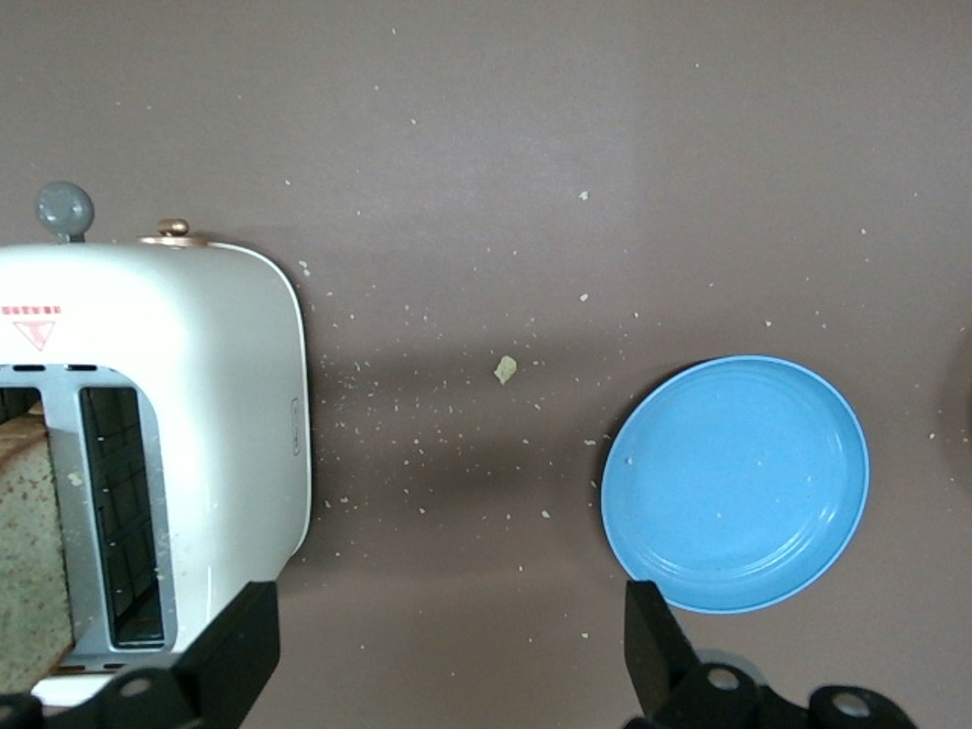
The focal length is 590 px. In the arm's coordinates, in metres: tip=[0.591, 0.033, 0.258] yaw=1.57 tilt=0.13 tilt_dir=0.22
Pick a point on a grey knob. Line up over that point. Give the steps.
Grey knob: at (66, 208)
Going straight down, the gripper lands at: (466, 380)
Error right in the image: about -0.172 m
Error up in the image: about 0.115 m
Image right, in the arm's axes = (cos(yaw), sin(yaw)) = (cos(1.57), sin(1.57)) = (0.001, 1.000)
Image up, in the arm's axes = (-sin(yaw), cos(yaw)) = (-1.000, 0.001)
Move = error right * image right + error up * image up = -0.172 * (0.001, 1.000) + 0.115 * (-1.000, 0.001) = (-0.115, -0.172) m
New position = tip + move = (0.591, 0.033) + (-0.115, -0.172) = (0.476, -0.139) m
Length of the move = sqrt((-0.115)^2 + (-0.172)^2) = 0.207 m
Lined up before the move (within 0.02 m)? 0.207 >= 0.02, so no
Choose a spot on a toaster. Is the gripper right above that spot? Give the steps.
Toaster: at (157, 345)
Going straight down, the gripper lands at: (466, 380)
Error right in the image: about -0.129 m
Error up in the image: about 0.056 m
Image right, in the arm's axes = (cos(yaw), sin(yaw)) = (cos(1.57), sin(1.57)) = (0.001, 1.000)
Image up, in the arm's axes = (-sin(yaw), cos(yaw)) = (-1.000, 0.001)
Move = error right * image right + error up * image up = -0.129 * (0.001, 1.000) + 0.056 * (-1.000, 0.001) = (-0.056, -0.129) m
New position = tip + move = (0.591, 0.033) + (-0.056, -0.129) = (0.535, -0.096) m
Length of the move = sqrt((-0.056)^2 + (-0.129)^2) = 0.141 m
Lined up (within 0.02 m)? 0.141 >= 0.02, so no
